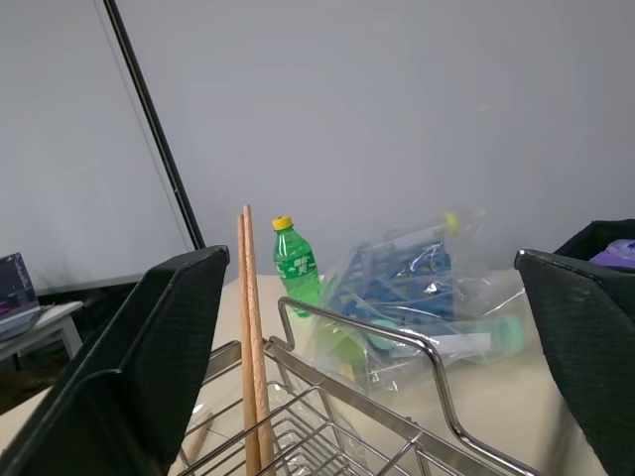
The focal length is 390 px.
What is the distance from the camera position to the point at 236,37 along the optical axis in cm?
86.7

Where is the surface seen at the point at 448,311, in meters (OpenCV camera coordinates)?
(0.141, 0.077, 0.403)

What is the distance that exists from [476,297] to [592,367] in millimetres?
369

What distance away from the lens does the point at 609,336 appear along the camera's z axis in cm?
6.7

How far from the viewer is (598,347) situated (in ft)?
0.228

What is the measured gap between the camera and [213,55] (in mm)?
911

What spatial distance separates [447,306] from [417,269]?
0.221ft

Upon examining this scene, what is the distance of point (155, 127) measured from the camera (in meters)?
1.079

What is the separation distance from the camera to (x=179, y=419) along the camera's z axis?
7.1cm

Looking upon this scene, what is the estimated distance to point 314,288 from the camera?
616mm

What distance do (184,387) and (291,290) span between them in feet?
1.774

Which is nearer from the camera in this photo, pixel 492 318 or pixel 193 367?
pixel 193 367

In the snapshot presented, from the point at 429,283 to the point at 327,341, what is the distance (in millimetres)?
135

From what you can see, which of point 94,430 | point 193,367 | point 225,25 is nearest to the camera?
point 94,430

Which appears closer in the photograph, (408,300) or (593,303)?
(593,303)

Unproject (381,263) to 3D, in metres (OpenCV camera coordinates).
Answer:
(0.090, 0.034, 0.509)

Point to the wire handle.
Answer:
(391, 332)

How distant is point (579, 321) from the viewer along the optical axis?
75 millimetres
